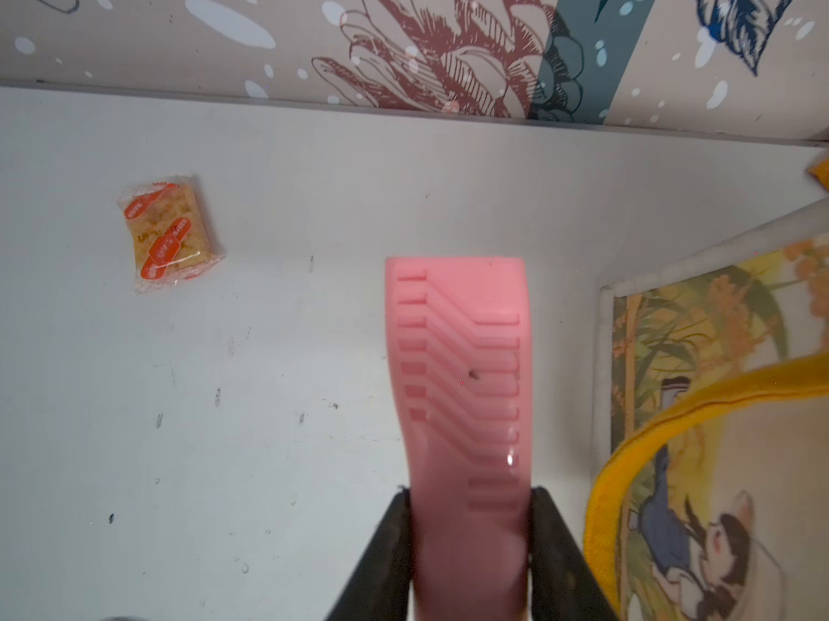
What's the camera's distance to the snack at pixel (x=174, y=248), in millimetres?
Roughly 284 millimetres.

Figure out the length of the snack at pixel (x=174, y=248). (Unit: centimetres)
It's about 7.9 centimetres long.

